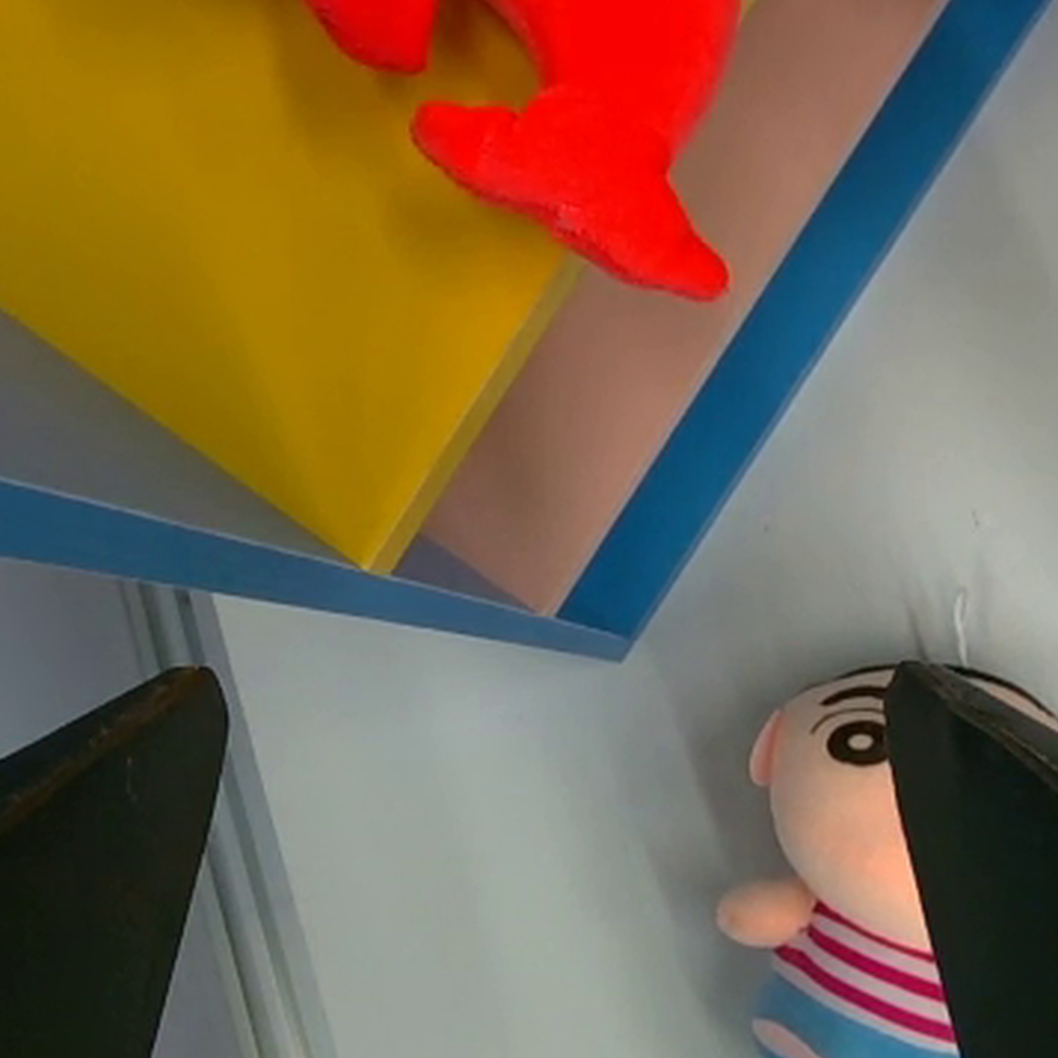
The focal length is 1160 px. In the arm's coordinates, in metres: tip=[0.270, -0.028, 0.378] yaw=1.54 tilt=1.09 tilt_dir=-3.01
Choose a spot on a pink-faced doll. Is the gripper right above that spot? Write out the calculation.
Pink-faced doll: at (854, 872)
Where the gripper would land: (799, 750)
Gap right in the picture ~ 0.018 m
Gap up in the picture ~ -0.041 m
Picture right, in the arm's axes = (cos(yaw), sin(yaw)) = (cos(1.54), sin(1.54)) = (0.031, 1.000)
Picture up, in the arm's axes = (-sin(yaw), cos(yaw)) = (-1.000, 0.031)
Move = gap right * picture right + gap up * picture up = 0.018 * (0.031, 1.000) + (-0.041) * (-1.000, 0.031) = (0.042, 0.017) m
Target = tip + move = (0.270, -0.028) + (0.042, 0.017) = (0.312, -0.011) m
Distance to move = sqrt(0.042**2 + 0.017**2) = 0.045 m
Lined up (within 0.02 m)? 0.045 >= 0.02, so no
